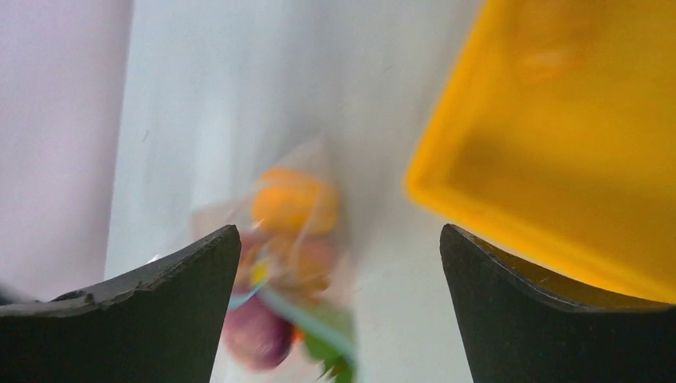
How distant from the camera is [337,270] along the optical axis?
377mm

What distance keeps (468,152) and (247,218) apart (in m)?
0.28

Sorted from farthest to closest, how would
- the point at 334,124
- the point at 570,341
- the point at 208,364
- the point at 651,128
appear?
the point at 334,124, the point at 651,128, the point at 208,364, the point at 570,341

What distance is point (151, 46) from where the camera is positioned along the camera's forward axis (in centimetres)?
58.3

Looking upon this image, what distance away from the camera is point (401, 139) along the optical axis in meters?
0.35

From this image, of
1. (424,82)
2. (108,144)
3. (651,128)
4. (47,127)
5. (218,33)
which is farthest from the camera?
(108,144)

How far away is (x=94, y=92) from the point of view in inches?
24.31

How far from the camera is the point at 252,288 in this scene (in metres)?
0.24

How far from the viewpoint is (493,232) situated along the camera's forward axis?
9.89 inches

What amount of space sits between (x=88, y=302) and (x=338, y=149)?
1.075 feet

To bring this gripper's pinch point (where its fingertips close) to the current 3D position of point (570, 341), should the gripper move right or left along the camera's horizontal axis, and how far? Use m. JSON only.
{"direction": "right", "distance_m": 0.045}

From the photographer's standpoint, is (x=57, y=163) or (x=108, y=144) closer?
(x=57, y=163)

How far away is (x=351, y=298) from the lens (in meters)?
0.37

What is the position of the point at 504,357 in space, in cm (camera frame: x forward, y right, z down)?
(9.2, 4.4, 4.5)

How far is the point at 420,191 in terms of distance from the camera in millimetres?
273

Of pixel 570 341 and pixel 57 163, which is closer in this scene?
pixel 570 341

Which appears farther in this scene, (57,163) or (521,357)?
(57,163)

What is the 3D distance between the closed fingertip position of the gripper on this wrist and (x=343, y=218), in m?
0.23

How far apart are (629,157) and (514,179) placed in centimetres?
7.9

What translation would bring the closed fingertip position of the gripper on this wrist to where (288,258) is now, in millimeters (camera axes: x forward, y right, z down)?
(107, -38, 31)

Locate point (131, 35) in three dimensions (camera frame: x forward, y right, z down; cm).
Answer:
(61.9, -38.2, -28.7)

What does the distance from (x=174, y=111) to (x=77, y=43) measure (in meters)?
0.24

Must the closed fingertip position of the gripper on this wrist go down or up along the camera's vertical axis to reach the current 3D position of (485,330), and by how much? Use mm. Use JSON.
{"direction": "down", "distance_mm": 25}

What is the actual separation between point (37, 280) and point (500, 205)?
2.394 feet

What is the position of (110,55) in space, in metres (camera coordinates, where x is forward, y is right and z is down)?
(0.633, -0.430, -0.257)

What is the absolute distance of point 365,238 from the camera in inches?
14.26

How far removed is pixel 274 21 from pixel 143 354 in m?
0.45
